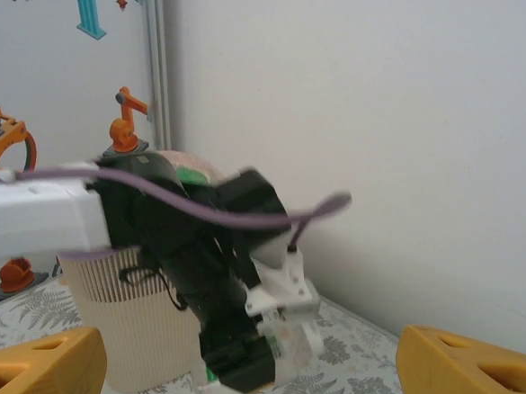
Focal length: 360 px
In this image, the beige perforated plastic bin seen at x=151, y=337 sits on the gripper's left.
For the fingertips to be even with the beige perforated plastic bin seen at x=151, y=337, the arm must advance 11.5 inches.
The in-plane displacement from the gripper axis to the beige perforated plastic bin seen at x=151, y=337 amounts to 5.3 inches left and 11.6 inches down.
